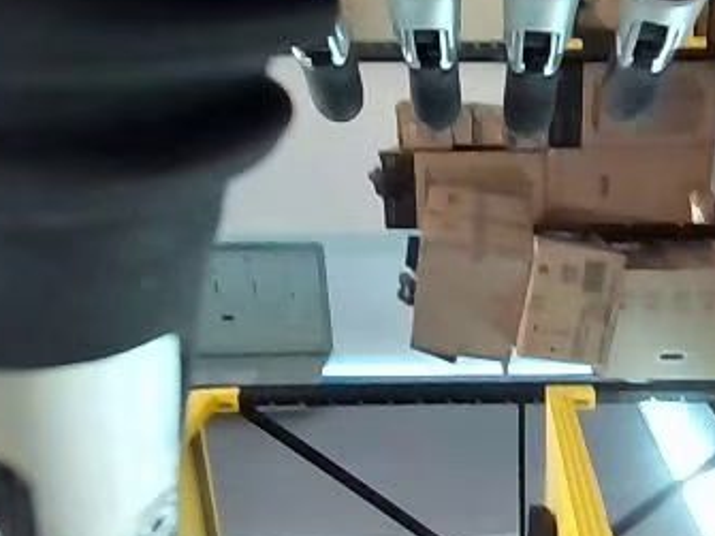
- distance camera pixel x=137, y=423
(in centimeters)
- 8.9 cm
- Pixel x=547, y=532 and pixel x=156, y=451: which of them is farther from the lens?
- Pixel x=547, y=532
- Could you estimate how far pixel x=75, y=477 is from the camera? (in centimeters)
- 8.9 cm
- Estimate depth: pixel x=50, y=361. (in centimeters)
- 7.8 cm
